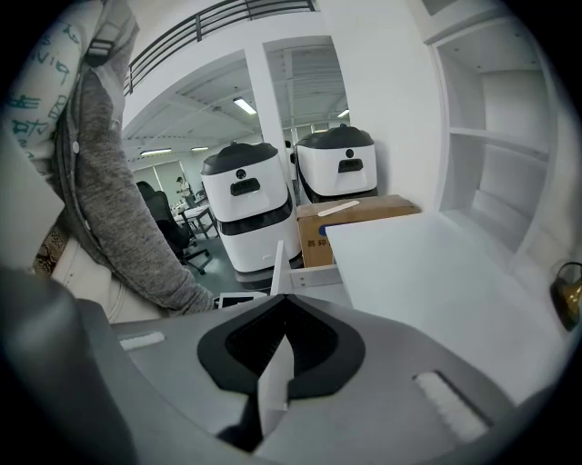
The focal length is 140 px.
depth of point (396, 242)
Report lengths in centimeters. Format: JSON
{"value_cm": 26.1}
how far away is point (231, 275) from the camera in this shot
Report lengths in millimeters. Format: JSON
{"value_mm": 1289}
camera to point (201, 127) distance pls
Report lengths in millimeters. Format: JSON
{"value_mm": 3232}
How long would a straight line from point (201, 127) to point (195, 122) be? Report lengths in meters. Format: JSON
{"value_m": 0.441}
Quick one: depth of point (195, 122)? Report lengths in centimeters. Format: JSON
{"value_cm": 282.2}
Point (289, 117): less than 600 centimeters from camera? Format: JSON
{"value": true}
